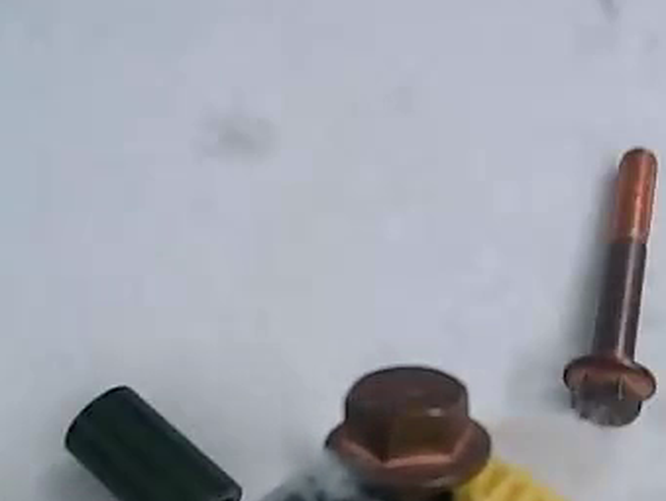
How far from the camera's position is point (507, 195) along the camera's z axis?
0.237m

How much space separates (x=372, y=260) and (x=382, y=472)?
0.121 metres

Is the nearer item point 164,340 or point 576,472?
point 576,472

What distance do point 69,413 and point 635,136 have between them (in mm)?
165

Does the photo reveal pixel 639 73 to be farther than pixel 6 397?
Yes

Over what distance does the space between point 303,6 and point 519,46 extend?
0.066 m

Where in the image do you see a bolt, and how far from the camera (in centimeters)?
[409,431], 11.0 centimeters

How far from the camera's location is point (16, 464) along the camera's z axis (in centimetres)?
20.6

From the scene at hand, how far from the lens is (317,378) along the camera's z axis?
21.3 centimetres

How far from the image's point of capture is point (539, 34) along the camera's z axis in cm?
26.6

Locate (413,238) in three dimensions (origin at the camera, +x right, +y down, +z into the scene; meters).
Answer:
(0.021, -0.003, 0.232)

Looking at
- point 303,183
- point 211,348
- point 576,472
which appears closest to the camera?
point 576,472

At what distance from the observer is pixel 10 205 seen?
0.243 metres

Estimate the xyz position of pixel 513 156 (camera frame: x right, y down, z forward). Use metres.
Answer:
(0.050, -0.026, 0.244)

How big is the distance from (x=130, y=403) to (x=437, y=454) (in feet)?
0.340

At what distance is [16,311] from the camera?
0.226 meters

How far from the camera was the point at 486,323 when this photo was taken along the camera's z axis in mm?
218

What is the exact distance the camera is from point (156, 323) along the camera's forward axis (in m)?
0.223
